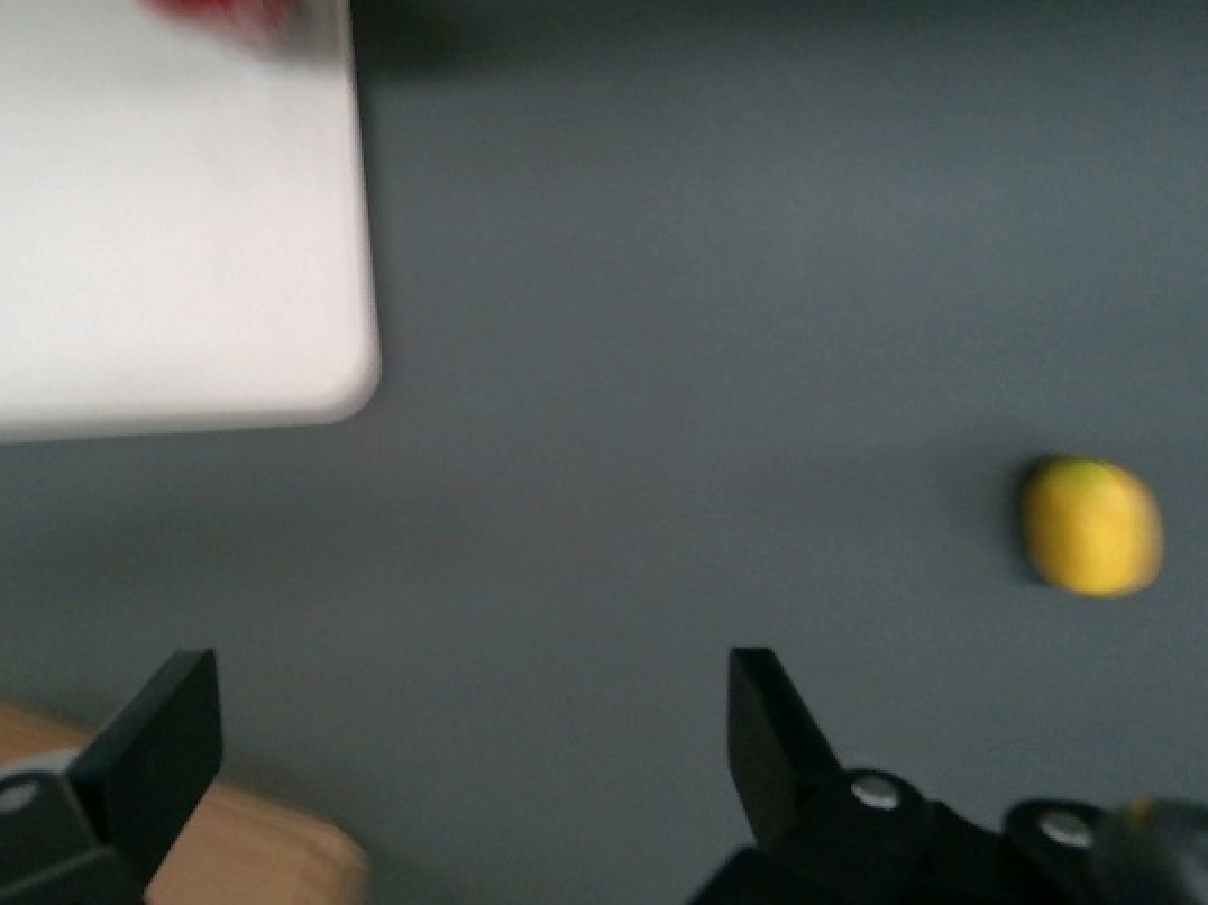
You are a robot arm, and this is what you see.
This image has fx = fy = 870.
Measured across, the lemon at <1087, 524> comes to 90 mm.
In the real scene, the lemon at <1087, 524> and the tray at <57, 230> are separated by 565 mm, point to point.
